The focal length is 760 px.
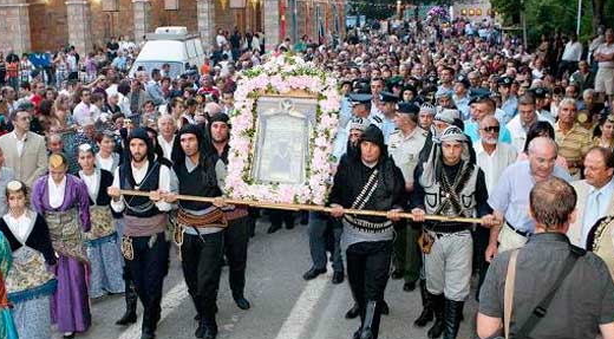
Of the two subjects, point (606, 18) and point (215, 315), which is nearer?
point (215, 315)

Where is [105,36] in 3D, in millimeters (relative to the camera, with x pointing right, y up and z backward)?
(-11943, 7916, -44815)

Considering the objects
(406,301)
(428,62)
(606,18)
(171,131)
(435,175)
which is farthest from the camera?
(606,18)

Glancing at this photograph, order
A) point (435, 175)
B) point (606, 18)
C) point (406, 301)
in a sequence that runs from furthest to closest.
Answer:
point (606, 18) → point (406, 301) → point (435, 175)

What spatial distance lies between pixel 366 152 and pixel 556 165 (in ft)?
5.84

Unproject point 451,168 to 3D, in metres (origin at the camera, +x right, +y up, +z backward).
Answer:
(1.30, 0.01, -6.80)

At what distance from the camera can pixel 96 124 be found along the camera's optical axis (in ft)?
39.7

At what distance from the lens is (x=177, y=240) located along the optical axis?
738cm

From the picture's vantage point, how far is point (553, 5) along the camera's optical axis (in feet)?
108

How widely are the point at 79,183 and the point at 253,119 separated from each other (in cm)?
190

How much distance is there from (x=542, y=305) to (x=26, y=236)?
4.67 meters

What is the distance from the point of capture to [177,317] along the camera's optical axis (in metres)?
7.99

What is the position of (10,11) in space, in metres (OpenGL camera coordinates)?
(-15.33, 8.17, -39.03)

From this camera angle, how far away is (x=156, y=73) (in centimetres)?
1933

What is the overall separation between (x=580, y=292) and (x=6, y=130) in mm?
9510

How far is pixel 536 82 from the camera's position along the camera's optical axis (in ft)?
47.3

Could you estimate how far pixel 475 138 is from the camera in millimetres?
9735

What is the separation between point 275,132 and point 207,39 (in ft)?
105

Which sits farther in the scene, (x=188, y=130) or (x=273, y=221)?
(x=273, y=221)

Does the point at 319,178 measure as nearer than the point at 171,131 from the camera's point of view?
Yes

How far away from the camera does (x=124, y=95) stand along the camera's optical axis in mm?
16046

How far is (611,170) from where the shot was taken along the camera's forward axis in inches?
244

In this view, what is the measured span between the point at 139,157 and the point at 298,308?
7.79 feet
